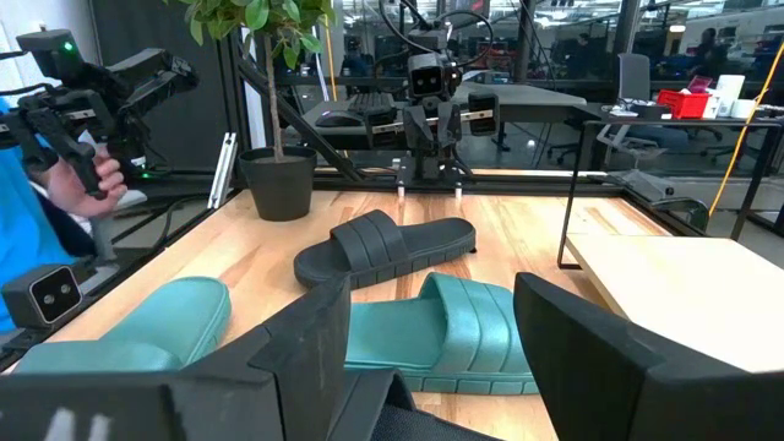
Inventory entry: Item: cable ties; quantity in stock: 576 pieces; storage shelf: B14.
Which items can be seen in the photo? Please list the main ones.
Slide sandals, a potted plant, robotic arms, tables, an office chair and a red container
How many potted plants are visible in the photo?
One
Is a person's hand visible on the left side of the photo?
Yes, it is.
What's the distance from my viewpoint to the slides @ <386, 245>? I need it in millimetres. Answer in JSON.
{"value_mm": 450}
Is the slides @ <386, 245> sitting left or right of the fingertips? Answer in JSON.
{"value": "left"}
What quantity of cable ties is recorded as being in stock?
576 pieces
